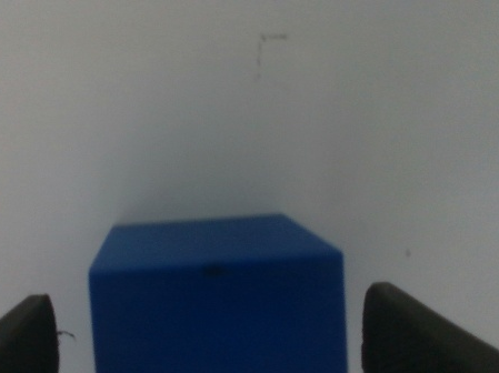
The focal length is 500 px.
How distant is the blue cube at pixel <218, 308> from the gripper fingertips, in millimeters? Approximately 16 mm.
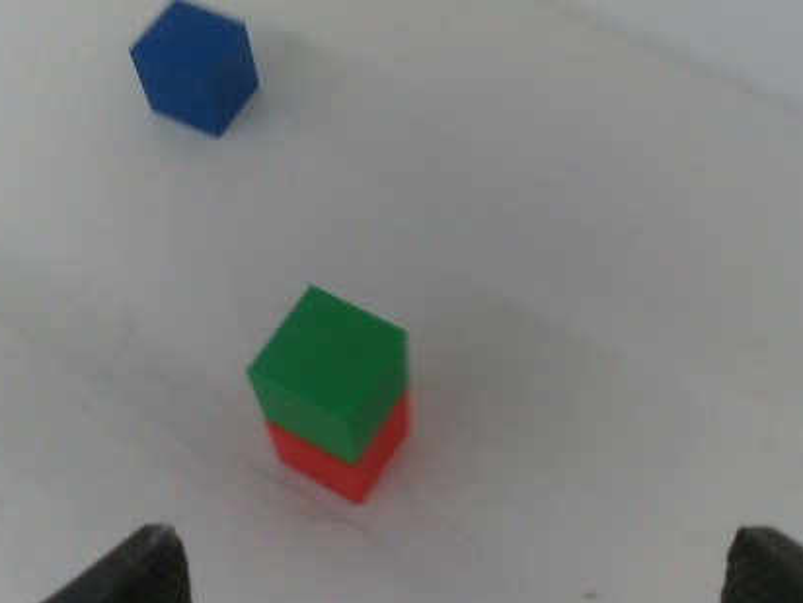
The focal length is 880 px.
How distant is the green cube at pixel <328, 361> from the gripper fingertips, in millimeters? Approximately 247 mm.
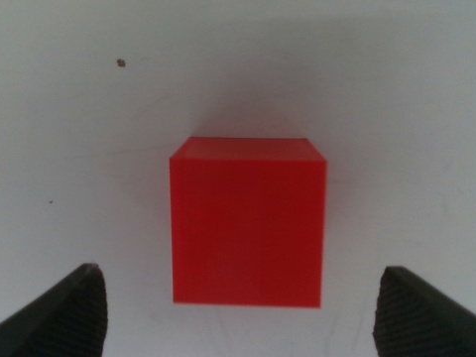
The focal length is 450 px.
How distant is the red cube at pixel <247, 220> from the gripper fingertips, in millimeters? Approximately 24 mm.
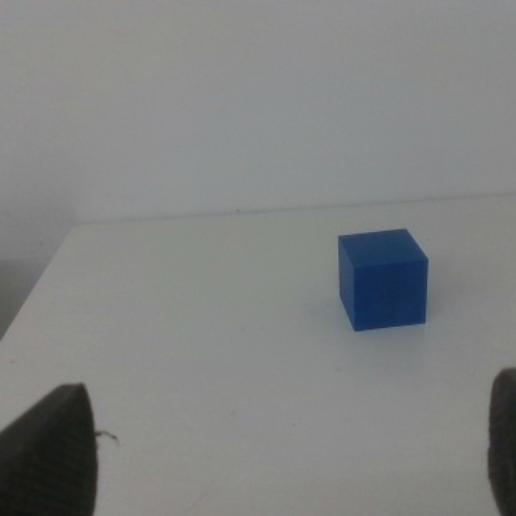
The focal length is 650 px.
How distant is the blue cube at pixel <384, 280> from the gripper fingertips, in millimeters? Approximately 313 mm.
